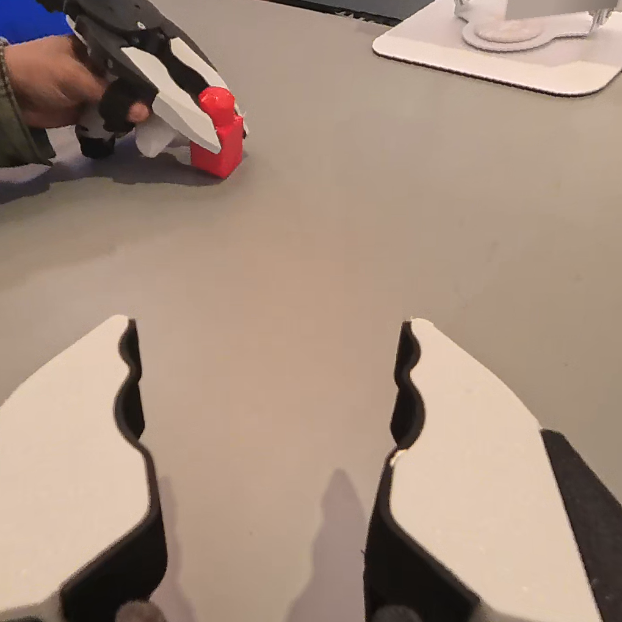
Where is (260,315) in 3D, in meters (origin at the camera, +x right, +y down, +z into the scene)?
(-0.033, 0.005, 0.304)

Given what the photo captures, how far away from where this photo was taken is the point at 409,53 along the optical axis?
0.52 metres

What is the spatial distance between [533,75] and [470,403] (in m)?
0.46

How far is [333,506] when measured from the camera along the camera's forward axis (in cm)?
22.0

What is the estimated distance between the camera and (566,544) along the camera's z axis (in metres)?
0.07

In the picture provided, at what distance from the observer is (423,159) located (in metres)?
0.40

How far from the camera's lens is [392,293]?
309 mm

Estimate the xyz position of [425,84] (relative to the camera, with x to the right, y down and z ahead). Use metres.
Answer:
(0.102, -0.204, 0.483)

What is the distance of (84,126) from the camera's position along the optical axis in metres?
0.42

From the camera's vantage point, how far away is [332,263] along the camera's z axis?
0.33 meters

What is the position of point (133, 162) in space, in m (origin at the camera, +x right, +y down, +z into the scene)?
(-0.161, -0.129, 0.441)

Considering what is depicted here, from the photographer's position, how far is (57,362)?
0.325 ft

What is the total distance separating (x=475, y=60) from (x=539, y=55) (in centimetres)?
5.5

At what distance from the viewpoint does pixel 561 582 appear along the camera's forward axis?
0.210ft

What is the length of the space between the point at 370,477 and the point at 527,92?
0.38 m
